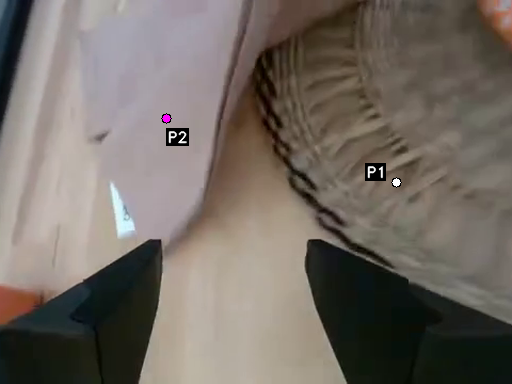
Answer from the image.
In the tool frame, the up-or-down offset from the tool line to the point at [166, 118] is two centimetres up.
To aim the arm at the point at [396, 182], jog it nine centimetres to the right and zero centimetres up.
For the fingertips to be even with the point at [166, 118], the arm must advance seventeen centimetres.
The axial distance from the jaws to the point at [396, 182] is eight centimetres.
